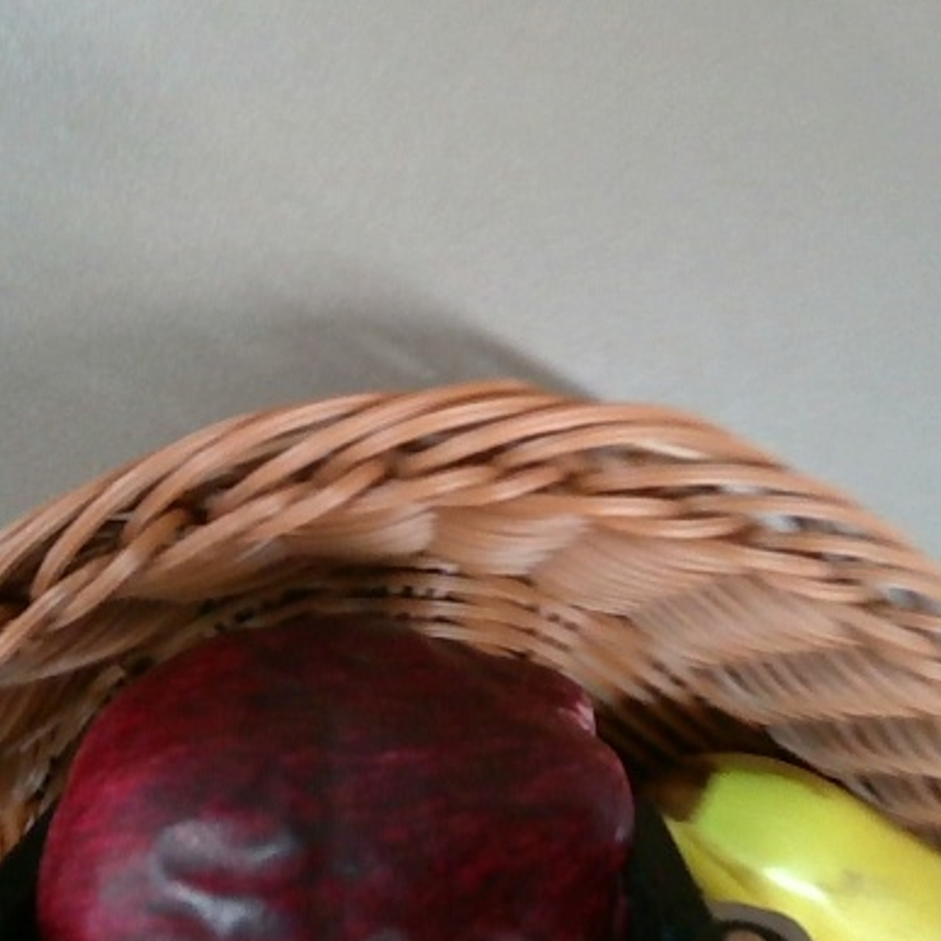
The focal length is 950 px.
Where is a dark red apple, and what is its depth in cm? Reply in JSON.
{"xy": [341, 837], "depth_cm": 11.0}
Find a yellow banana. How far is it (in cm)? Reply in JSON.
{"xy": [774, 837], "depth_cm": 17.7}
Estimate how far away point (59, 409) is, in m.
0.186
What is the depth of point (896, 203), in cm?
20.1
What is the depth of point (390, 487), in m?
0.129
